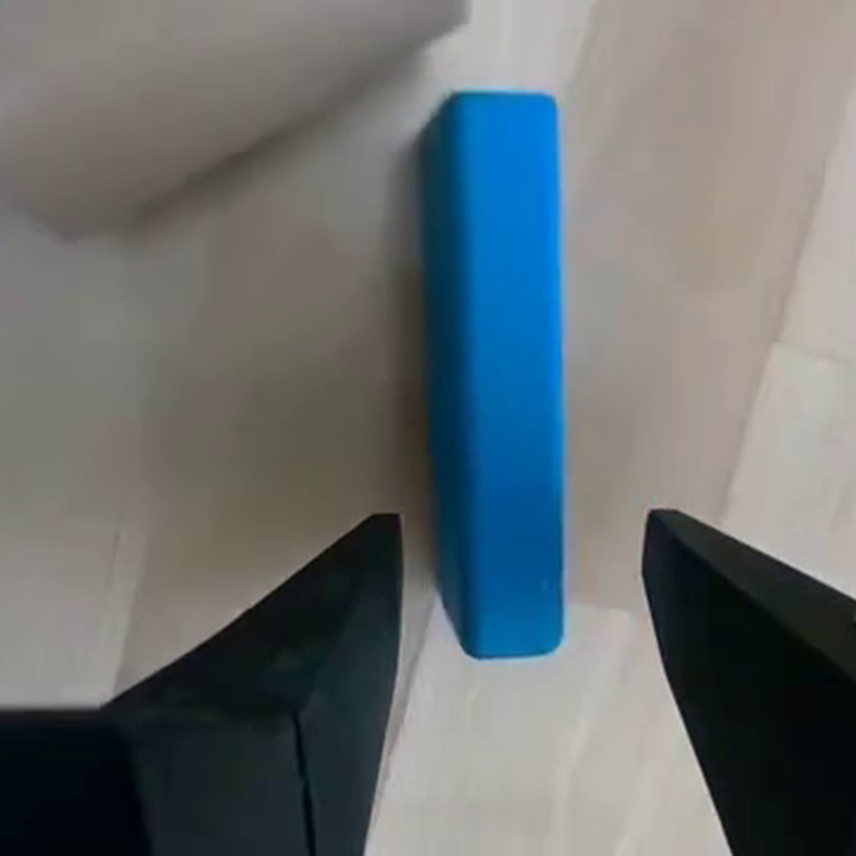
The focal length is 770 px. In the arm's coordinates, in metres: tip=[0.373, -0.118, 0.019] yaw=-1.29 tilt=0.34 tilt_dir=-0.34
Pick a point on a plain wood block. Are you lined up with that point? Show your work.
Plain wood block: at (179, 96)
Where the gripper would land: (513, 559)
Gap right in the picture ≈ -0.043 m
Gap up in the picture ≈ 0.058 m
Picture right, in the arm's axes = (cos(yaw), sin(yaw)) = (cos(-1.29), sin(-1.29)) = (0.277, -0.961)
Picture up, in the arm's axes = (-sin(yaw), cos(yaw)) = (0.961, 0.277)
Move = gap right × picture right + gap up × picture up = -0.043 × (0.277, -0.961) + 0.058 × (0.961, 0.277) = (0.044, 0.057) m
New position = tip + move = (0.373, -0.118) + (0.044, 0.057) = (0.417, -0.061) m
Distance to move = √(0.044² + 0.057²) = 0.072 m
Lined up (within 0.02 m)? 0.072 ≥ 0.02, so no
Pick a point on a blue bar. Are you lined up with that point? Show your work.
Blue bar: at (493, 357)
Where the gripper would land: (513, 559)
Gap right in the picture ≈ -0.004 m
Gap up in the picture ≈ 0.028 m
Picture right, in the arm's axes = (cos(yaw), sin(yaw)) = (cos(-1.29), sin(-1.29)) = (0.277, -0.961)
Picture up, in the arm's axes = (-sin(yaw), cos(yaw)) = (0.961, 0.277)
Move = gap right × picture right + gap up × picture up = -0.004 × (0.277, -0.961) + 0.028 × (0.961, 0.277) = (0.026, 0.012) m
New position = tip + move = (0.373, -0.118) + (0.026, 0.012) = (0.399, -0.106) m
Distance to move = √(0.026² + 0.012²) = 0.029 m
Lined up (within 0.02 m)? 0.029 ≥ 0.02, so no
